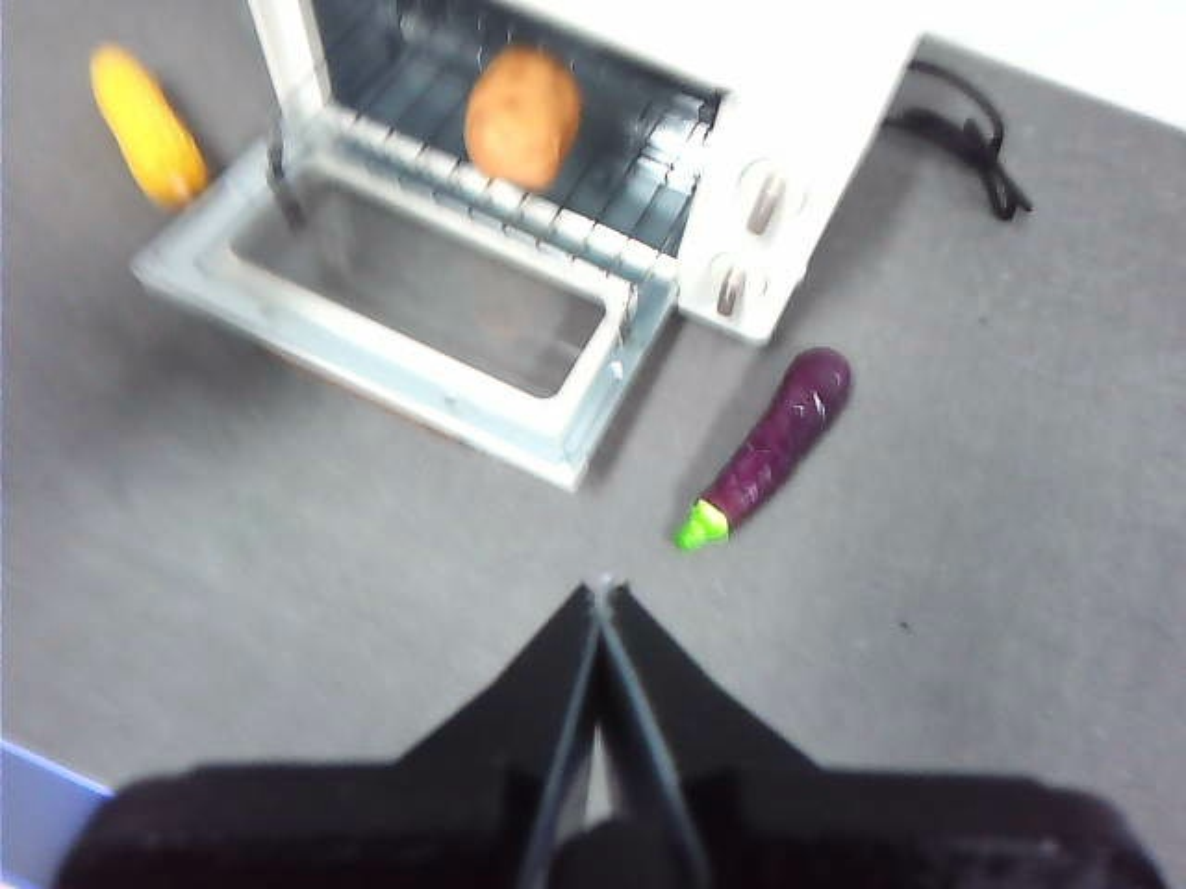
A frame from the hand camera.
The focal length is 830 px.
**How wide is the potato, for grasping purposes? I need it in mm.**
To fit around the potato, the fingers should spread 65 mm.

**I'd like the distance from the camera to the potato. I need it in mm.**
Along the camera's viewing axis, the potato is 466 mm out.

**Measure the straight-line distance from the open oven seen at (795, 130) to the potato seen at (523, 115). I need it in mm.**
The segment joining the open oven and the potato has a length of 154 mm.

